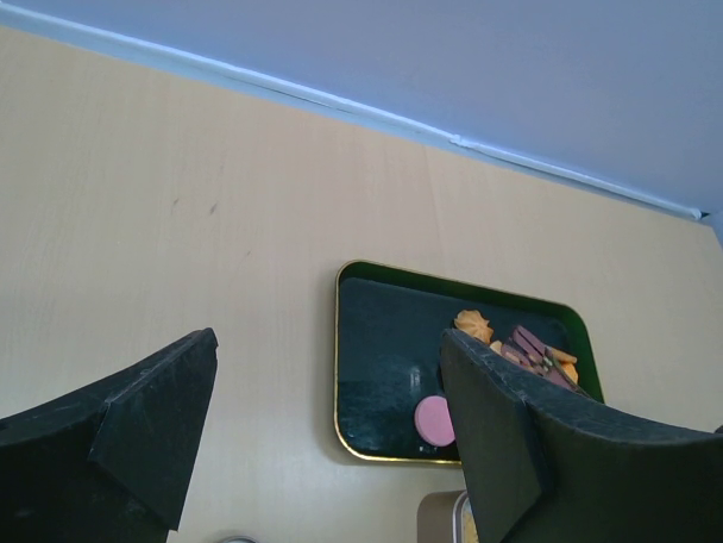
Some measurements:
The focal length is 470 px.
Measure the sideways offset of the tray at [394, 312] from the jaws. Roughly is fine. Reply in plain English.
From here, 5 centimetres right.
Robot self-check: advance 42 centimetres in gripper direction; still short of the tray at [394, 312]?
No
